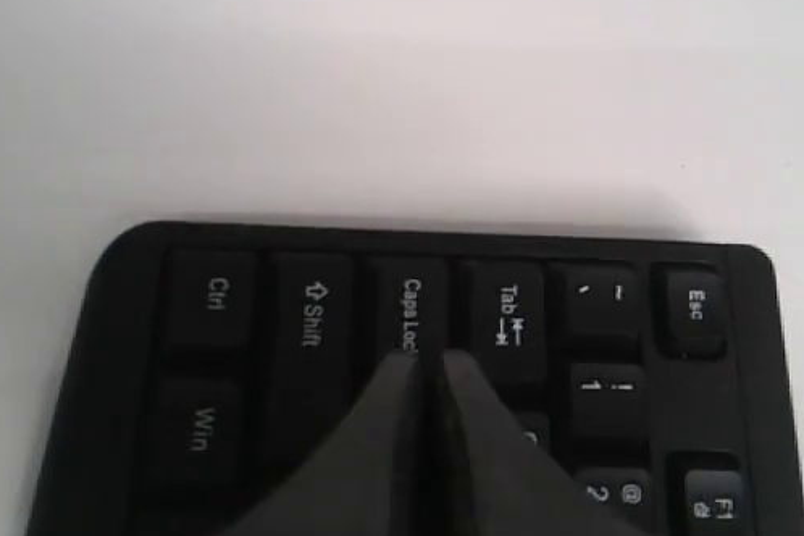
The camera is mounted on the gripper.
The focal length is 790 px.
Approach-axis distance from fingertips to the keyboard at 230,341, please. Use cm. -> 3.2 cm
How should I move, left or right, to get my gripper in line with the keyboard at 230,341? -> Left
